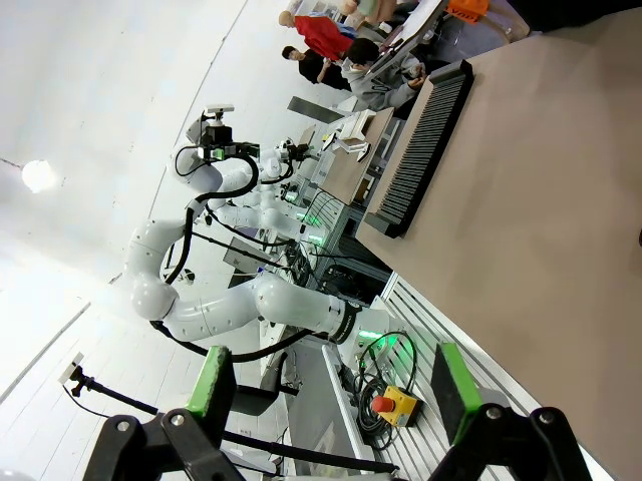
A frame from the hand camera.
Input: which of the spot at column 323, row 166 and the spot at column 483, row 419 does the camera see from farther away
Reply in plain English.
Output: The spot at column 323, row 166 sits farther back.
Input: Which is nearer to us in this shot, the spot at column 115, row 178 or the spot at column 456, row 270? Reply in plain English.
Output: That would be the spot at column 456, row 270.
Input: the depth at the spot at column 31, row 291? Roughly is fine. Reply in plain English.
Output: That's 3.0 m.
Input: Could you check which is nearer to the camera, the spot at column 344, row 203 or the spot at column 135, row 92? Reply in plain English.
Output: The spot at column 344, row 203 is closer.
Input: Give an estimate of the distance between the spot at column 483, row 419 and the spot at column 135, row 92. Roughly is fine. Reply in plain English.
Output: They're about 5.5 m apart.
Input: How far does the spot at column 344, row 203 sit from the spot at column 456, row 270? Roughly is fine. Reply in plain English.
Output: Around 1.5 m.
